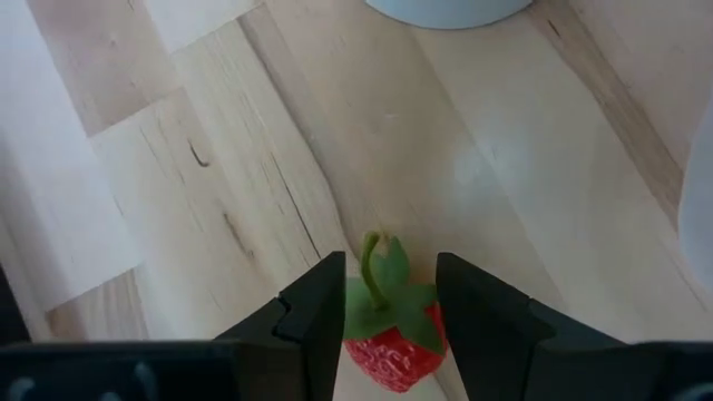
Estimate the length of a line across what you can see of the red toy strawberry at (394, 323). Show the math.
Physical size ≈ 3.7 cm
Edge pixels: (359, 278), (432, 371)
Size in pixels = sqrt((432 - 359)^2 + (371 - 278)^2) = 118 px
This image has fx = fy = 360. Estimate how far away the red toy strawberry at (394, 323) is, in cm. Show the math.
Depth = focal length * physical size / size in pixels = 360 * 3.7 / 118 = 11.3 cm
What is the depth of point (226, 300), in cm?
13.8
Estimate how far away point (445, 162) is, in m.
0.132
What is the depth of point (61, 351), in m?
0.035
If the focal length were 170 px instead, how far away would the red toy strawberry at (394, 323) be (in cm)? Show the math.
Depth = focal length * physical size / size in pixels = 170 * 3.7 / 118 = 5.3 cm
